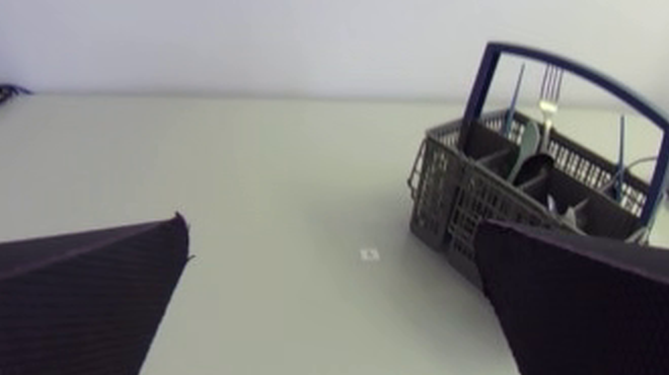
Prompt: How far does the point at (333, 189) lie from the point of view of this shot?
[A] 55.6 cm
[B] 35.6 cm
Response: A

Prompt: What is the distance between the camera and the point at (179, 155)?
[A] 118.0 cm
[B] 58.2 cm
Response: B

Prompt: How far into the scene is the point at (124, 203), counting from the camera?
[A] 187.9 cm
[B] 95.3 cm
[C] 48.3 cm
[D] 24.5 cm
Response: C

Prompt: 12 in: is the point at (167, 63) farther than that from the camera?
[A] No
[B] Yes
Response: B

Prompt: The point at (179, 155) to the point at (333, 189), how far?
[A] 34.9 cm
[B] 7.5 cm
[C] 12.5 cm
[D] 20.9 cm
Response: D

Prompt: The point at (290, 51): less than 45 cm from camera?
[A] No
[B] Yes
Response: A

